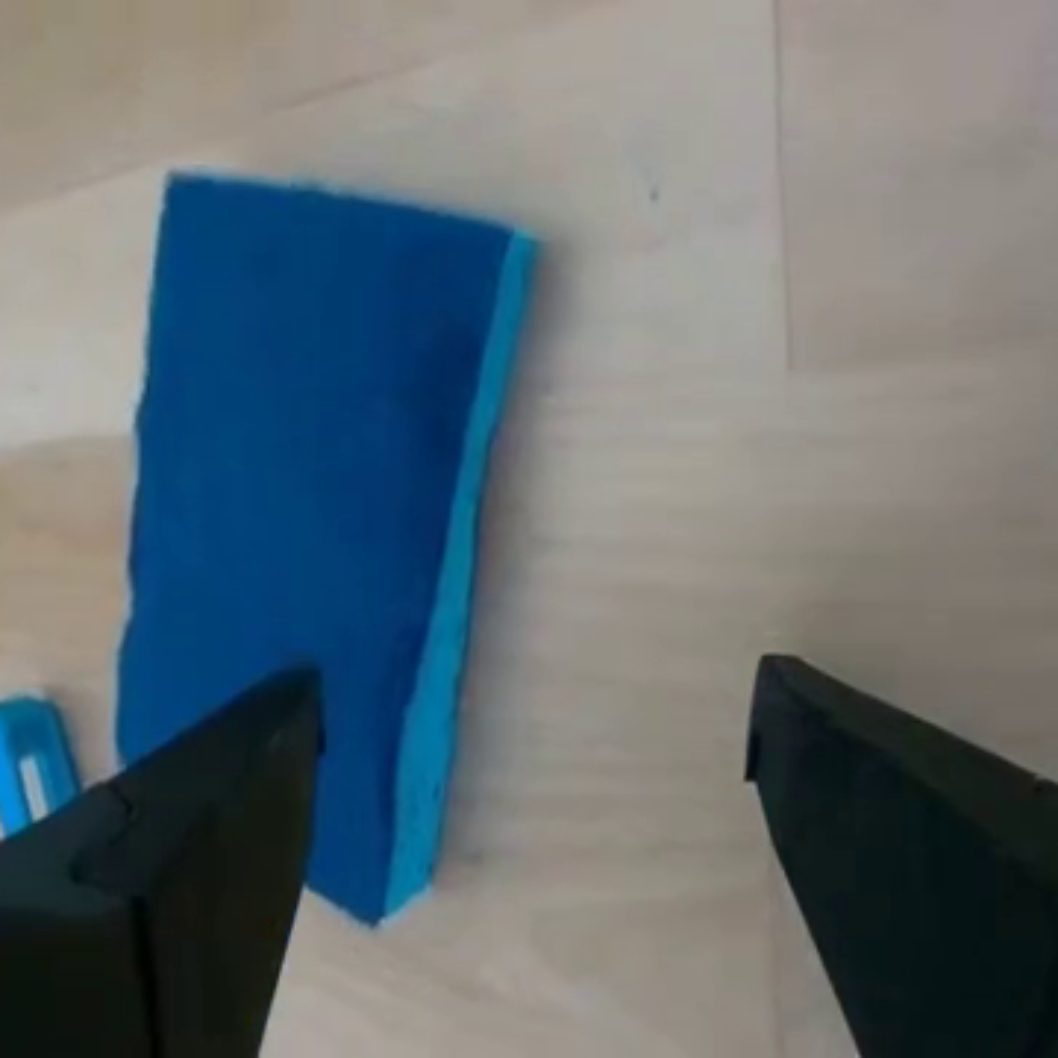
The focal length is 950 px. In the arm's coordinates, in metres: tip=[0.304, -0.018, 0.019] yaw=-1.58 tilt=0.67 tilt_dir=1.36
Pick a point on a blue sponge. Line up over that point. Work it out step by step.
Blue sponge: at (336, 304)
Spot straight below the gripper: (619, 641)
Gap right in the image ≈ -0.040 m
Gap up in the image ≈ 0.044 m
Image right, in the arm's axes = (cos(yaw), sin(yaw)) = (cos(-1.58), sin(-1.58)) = (-0.009, -1.000)
Image up, in the arm's axes = (-sin(yaw), cos(yaw)) = (1.000, -0.009)
Move = gap right × image right + gap up × image up = -0.040 × (-0.009, -1.000) + 0.044 × (1.000, -0.009) = (0.044, 0.040) m
Target = tip + move = (0.304, -0.018) + (0.044, 0.040) = (0.348, 0.022) m
Distance to move = √(0.044² + 0.040²) = 0.059 m
Already lined up (within 0.02 m)? 0.059 ≥ 0.02, so no
